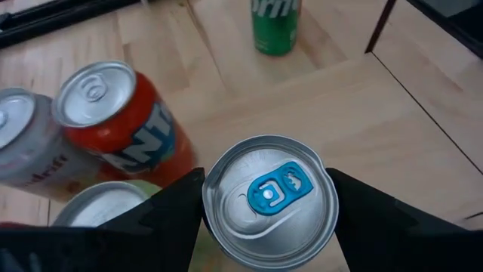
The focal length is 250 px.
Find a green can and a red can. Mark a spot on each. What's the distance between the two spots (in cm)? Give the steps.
Green can: pixel (274, 12), depth ~ 30.4 cm
Red can: pixel (111, 112), depth ~ 14.6 cm
Gap across the image ~ 18.4 cm
Depth gap = 30.4 - 14.6 = 15.8 cm
Straight-line distance = sqrt(gap across the image**2 + depth gap**2) = sqrt(18.4**2 + 15.8**2) = 24.3 cm
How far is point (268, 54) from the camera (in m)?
0.368
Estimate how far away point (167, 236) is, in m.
0.064
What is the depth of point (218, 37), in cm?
41.3
